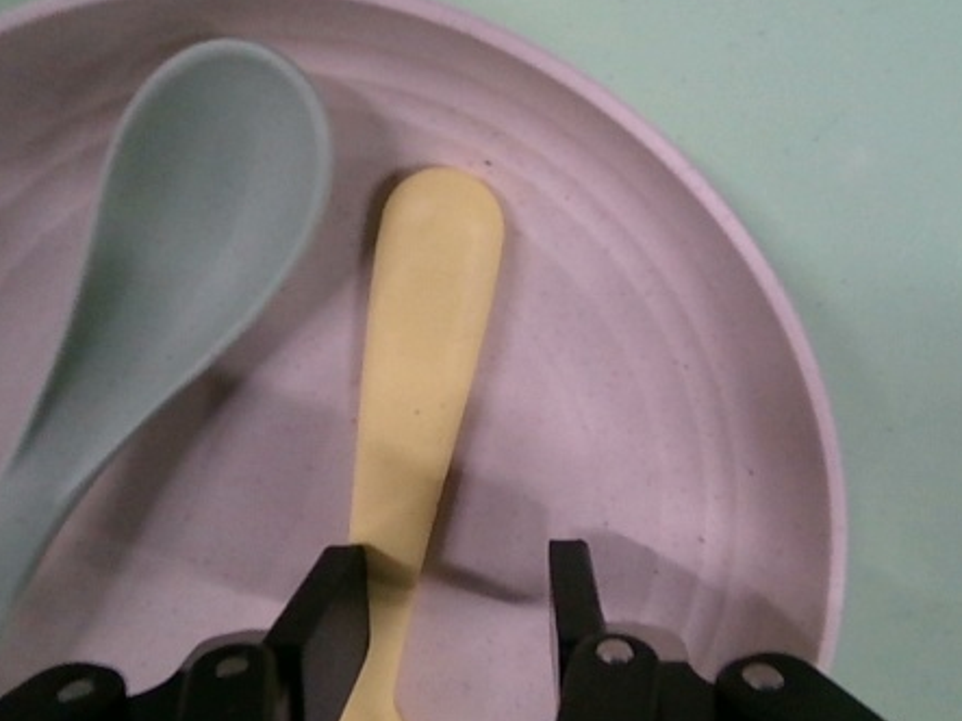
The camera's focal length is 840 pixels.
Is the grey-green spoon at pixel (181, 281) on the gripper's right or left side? Left
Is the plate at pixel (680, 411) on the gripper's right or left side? Right
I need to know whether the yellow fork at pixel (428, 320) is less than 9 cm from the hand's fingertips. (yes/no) Yes
